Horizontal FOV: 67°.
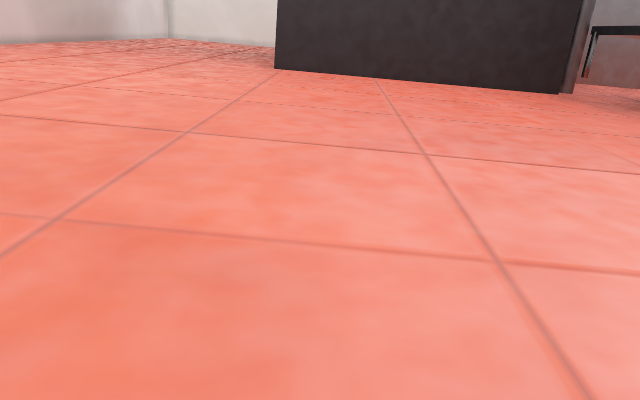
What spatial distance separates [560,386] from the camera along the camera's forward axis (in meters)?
0.23

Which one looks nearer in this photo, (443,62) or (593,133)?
(593,133)

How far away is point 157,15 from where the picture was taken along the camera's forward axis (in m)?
3.10

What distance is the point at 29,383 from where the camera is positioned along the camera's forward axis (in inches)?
7.84

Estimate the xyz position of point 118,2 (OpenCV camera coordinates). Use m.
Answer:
(-1.053, -1.032, 2.548)

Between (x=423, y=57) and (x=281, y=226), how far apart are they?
1.45 meters

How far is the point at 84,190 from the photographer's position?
415 millimetres

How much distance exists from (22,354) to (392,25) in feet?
5.33

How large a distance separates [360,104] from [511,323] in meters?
0.83

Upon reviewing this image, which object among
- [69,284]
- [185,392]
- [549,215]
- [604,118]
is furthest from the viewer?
[604,118]

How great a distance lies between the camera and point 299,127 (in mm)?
755

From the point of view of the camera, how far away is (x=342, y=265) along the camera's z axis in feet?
1.06

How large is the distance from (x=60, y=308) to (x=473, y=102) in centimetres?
119.1

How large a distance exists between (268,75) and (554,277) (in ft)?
4.14

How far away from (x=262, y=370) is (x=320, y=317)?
5.3cm

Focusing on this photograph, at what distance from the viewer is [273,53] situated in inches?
103.37

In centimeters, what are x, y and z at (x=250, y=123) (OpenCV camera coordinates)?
(-10.7, -11.8, 75.1)

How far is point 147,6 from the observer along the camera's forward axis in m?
2.93

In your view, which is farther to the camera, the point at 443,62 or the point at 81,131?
the point at 443,62

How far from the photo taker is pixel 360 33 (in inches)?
65.51

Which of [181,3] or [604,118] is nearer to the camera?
[604,118]

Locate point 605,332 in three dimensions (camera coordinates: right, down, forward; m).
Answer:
(0.160, 0.074, 0.273)

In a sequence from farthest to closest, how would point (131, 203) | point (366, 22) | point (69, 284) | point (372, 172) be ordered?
point (366, 22)
point (372, 172)
point (131, 203)
point (69, 284)
